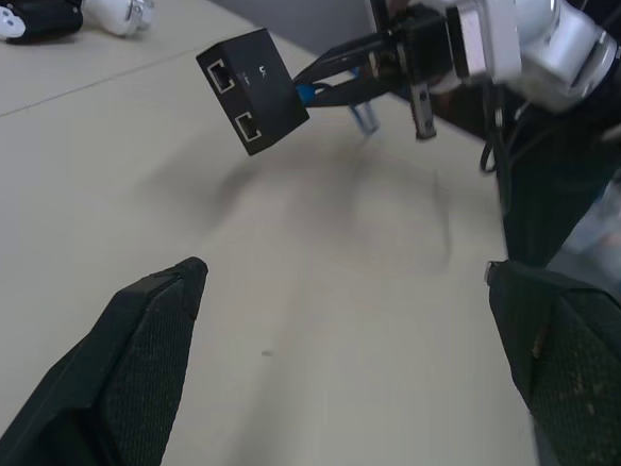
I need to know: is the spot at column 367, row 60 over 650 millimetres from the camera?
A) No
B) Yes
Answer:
A
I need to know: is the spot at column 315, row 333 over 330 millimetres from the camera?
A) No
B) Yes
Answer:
A
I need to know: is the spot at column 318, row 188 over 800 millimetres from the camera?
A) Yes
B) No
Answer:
B
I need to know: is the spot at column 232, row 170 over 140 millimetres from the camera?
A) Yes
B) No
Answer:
A
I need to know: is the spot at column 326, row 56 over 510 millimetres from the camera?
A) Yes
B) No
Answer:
B
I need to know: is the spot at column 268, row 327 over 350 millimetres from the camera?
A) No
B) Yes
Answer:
A
